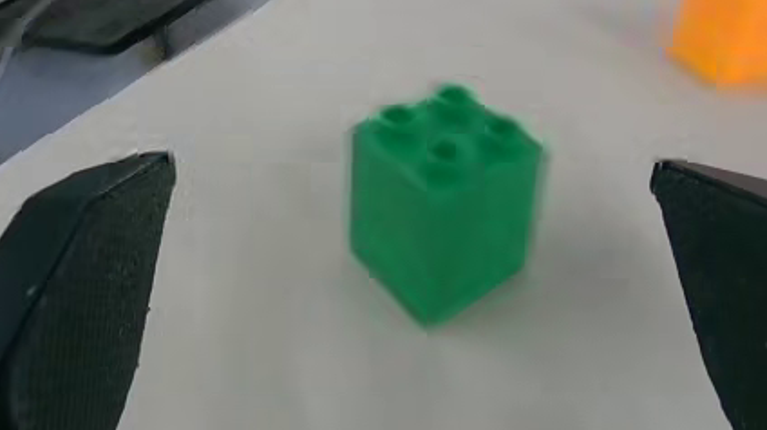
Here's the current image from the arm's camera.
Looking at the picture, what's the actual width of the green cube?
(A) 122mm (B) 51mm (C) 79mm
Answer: (B)
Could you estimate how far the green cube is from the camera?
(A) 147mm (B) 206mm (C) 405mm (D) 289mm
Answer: (A)
